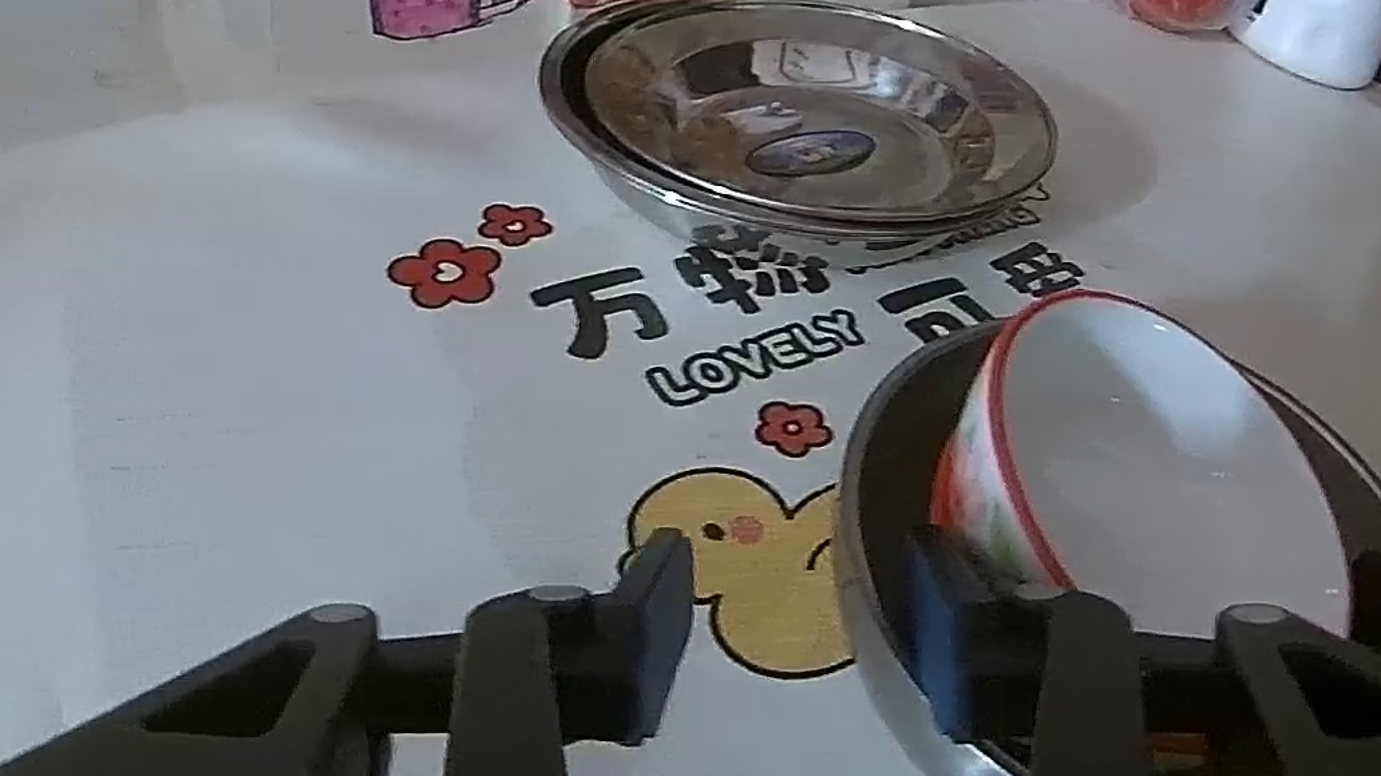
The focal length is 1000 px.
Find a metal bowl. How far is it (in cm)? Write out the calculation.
Pixel: (823, 113)
Endpoints: (585, 95), (1053, 129)
Size in pixels = sqrt((1053 - 585)^2 + (129 - 95)^2) = 469 px
Actual size: about 15.4 cm
Depth = focal length * actual size / size in pixels = 1000 * 15.4 / 469 = 32.8 cm
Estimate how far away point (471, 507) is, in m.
0.21
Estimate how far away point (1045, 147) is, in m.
0.31
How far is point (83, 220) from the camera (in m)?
0.25
